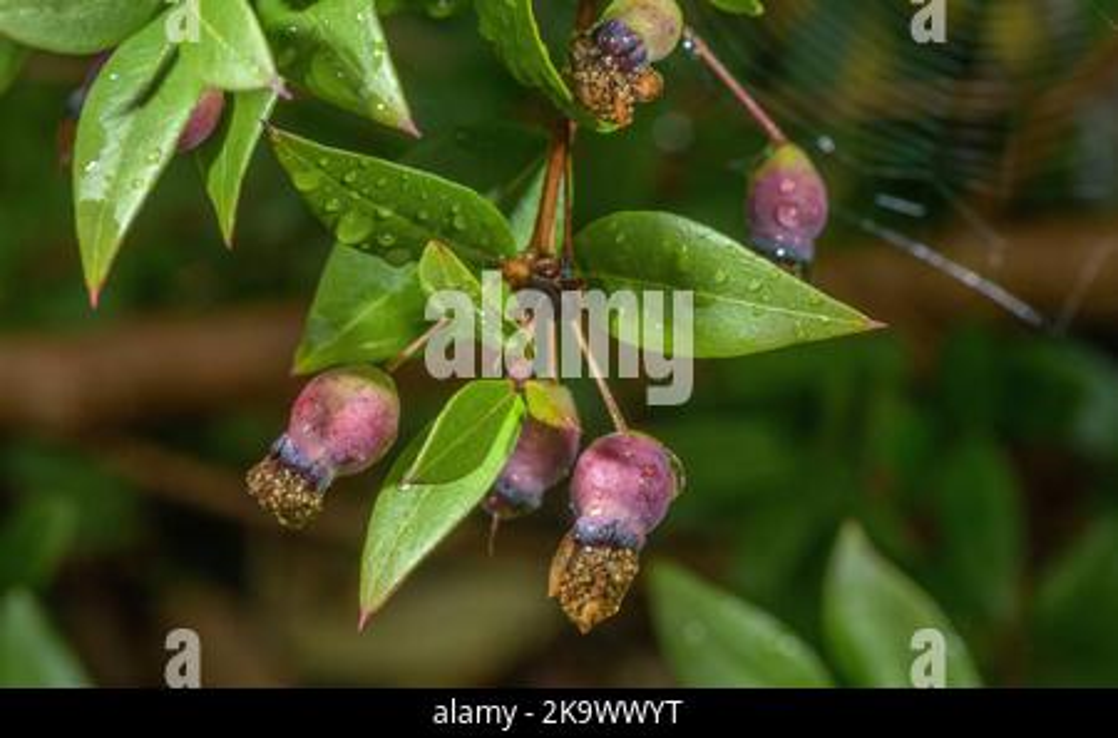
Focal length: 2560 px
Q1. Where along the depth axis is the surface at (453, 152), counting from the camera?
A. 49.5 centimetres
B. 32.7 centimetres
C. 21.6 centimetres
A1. C

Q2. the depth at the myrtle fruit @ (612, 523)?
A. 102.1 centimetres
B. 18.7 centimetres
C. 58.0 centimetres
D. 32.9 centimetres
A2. B

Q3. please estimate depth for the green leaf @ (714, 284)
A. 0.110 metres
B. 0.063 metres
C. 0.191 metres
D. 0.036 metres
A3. C

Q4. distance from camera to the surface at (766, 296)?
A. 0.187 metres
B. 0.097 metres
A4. A

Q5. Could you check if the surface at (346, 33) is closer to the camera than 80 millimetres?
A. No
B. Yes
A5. A

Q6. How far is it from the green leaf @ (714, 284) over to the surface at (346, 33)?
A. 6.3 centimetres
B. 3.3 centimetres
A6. B

